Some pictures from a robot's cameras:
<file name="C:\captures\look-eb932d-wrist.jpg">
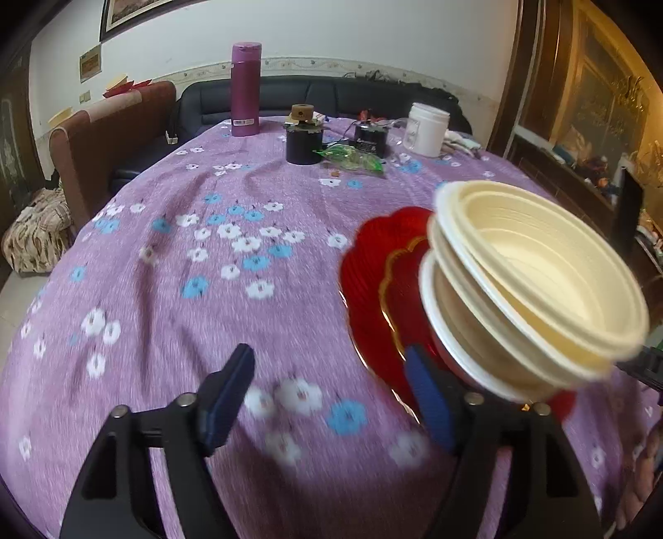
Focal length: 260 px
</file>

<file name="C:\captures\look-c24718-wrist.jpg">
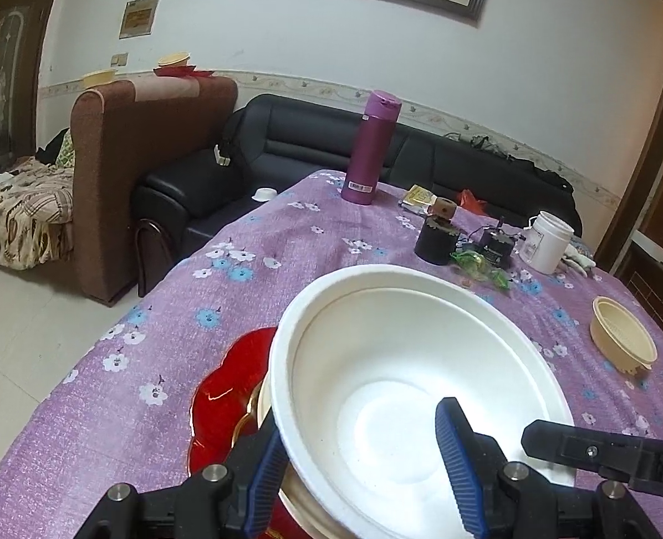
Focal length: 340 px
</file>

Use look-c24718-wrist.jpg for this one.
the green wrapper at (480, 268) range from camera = 0.473 meters.
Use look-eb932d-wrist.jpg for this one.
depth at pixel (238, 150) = 0.397 meters.
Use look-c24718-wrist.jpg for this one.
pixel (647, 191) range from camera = 1.198 meters.
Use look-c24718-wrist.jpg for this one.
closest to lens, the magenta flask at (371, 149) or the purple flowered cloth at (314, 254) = The purple flowered cloth.
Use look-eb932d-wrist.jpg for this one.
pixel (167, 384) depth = 0.125 meters.
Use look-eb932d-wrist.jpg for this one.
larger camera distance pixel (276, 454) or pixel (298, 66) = Pixel (298, 66).
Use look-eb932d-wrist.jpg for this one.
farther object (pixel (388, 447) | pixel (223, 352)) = Pixel (223, 352).
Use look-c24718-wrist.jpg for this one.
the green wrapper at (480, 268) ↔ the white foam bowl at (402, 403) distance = 0.358 meters.
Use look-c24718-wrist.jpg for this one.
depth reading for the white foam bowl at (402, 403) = 0.175 meters.
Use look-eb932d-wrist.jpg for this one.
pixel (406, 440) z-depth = 0.123 meters.
